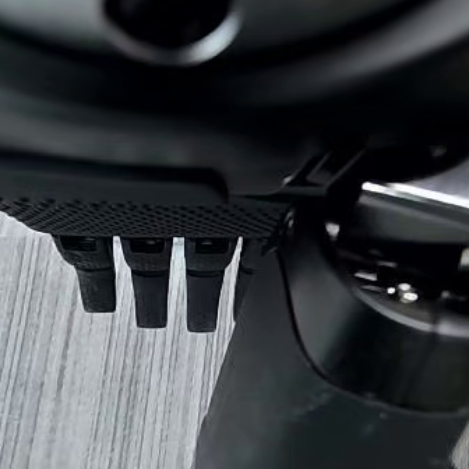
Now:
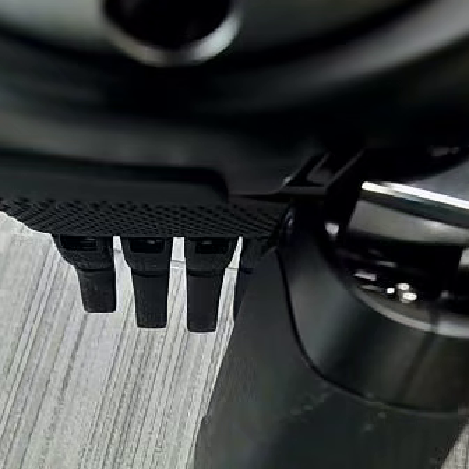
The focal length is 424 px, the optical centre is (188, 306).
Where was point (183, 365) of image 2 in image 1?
[179, 349]
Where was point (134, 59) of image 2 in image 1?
on the gripper
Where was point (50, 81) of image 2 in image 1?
on the gripper
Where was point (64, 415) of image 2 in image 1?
[64, 416]
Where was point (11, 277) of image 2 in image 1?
out of view
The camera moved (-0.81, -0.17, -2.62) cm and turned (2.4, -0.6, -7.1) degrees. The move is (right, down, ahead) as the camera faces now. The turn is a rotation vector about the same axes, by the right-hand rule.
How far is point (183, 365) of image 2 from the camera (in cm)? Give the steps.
Match in image 1: (179, 349)
Lens distortion: small
With the camera's turn undone = (179, 349) rotated by (-2.4, 0.6, 7.1) degrees = (177, 366)
Parallax in x = 177 - 183 = -6 px, too small to triangulate
Estimated depth ~ 61.3 cm
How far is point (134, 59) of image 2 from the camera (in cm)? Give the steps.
Match in image 1: it moves with the camera, so can't triangulate
Estimated depth ~ 4.8 cm
